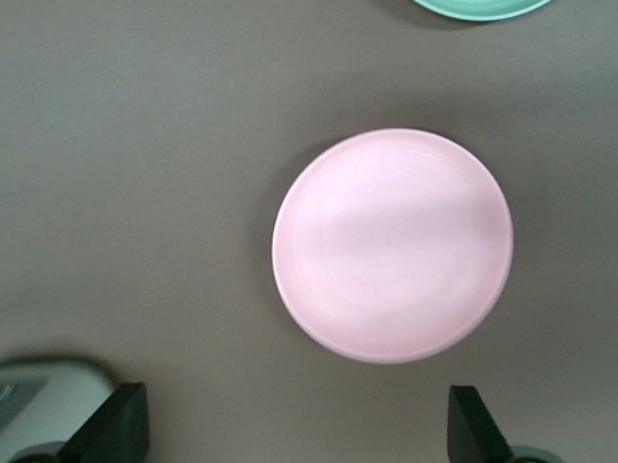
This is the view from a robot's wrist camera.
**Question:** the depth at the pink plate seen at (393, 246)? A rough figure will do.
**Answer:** 442 mm.

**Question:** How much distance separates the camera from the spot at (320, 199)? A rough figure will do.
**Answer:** 427 mm.

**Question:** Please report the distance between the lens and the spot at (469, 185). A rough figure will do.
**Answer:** 422 mm.

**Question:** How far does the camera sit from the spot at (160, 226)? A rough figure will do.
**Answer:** 440 mm.

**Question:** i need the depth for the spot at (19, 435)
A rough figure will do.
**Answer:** 360 mm.

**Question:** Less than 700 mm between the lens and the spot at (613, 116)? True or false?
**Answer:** True.

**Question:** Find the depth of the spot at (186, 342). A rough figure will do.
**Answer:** 466 mm.

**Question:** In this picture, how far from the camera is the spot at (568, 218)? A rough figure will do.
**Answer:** 440 mm.

